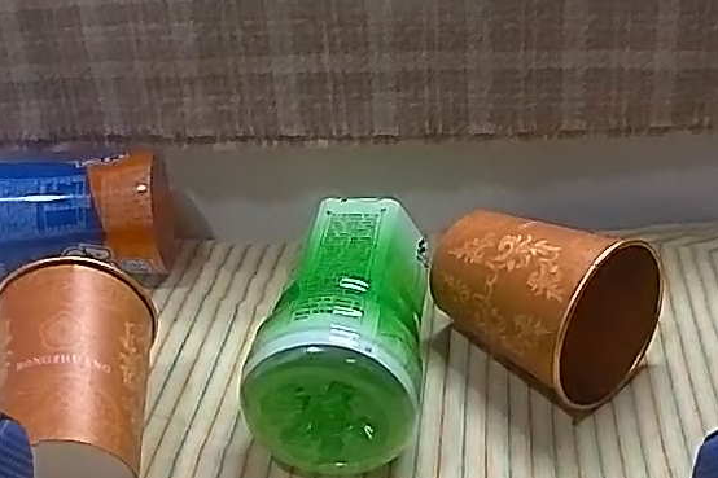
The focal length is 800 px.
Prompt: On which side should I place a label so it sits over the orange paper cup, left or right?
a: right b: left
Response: b: left

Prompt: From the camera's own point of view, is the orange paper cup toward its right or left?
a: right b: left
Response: b: left

